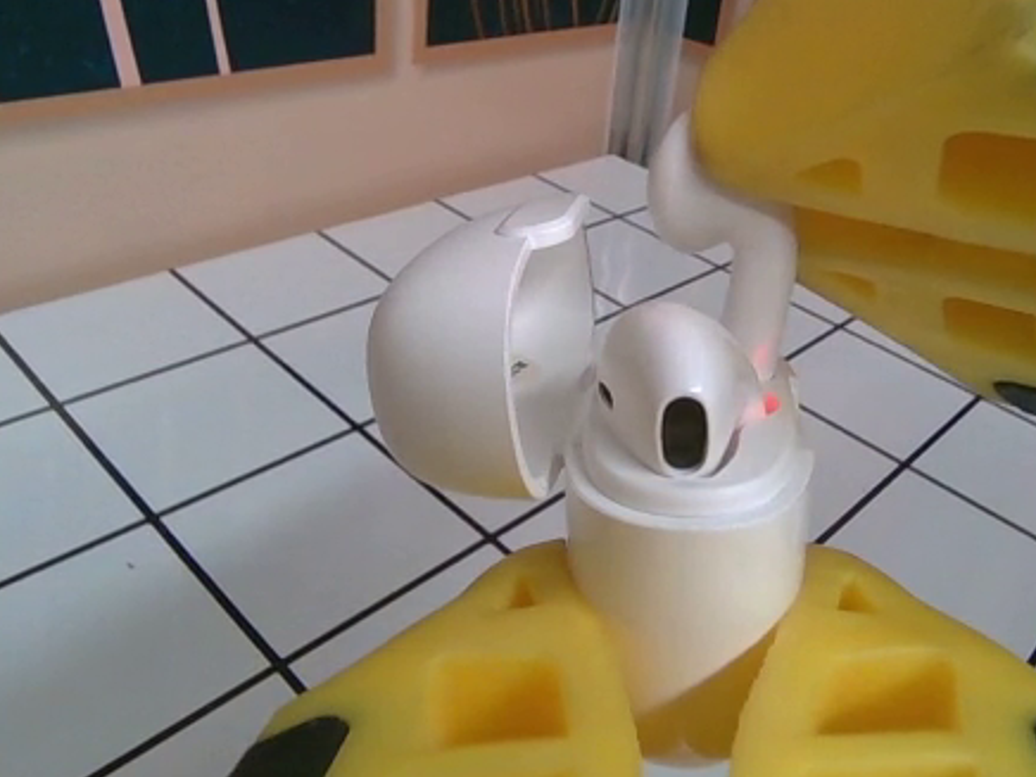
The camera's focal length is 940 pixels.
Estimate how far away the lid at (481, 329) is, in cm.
7.9
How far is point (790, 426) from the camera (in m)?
0.08
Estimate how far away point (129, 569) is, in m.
0.37
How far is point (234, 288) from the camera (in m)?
0.56
